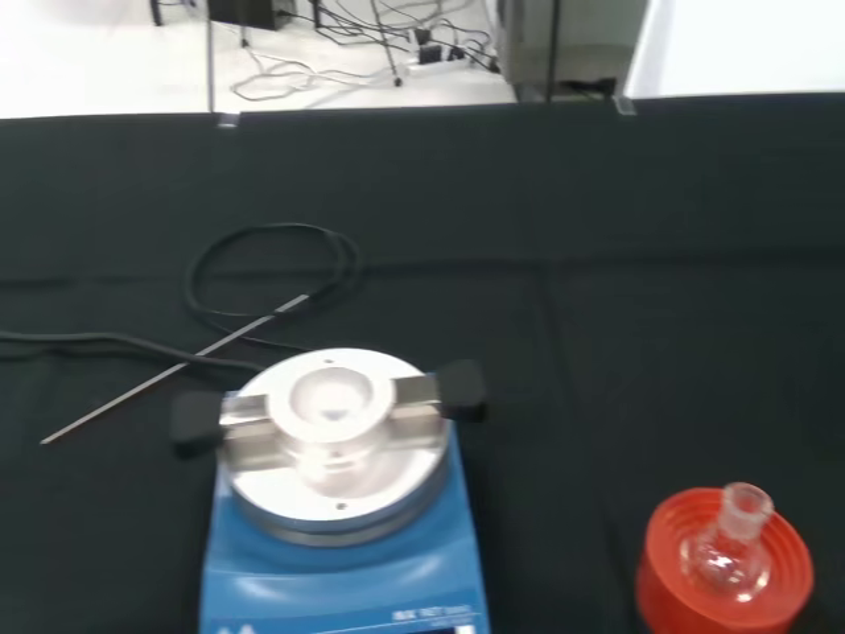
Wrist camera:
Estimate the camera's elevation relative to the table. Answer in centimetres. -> The camera is at 47.7 centimetres.
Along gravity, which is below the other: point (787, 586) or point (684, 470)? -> It's point (684, 470).
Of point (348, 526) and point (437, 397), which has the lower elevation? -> It's point (348, 526).
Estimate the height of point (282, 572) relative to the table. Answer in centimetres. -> It's 5.8 centimetres up.
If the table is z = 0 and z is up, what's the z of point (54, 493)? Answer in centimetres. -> It's 0.0 centimetres up.
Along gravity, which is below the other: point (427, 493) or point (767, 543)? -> Point (767, 543) is lower.
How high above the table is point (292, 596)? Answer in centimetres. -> It's 5.6 centimetres up.
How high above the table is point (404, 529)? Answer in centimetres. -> It's 6.1 centimetres up.
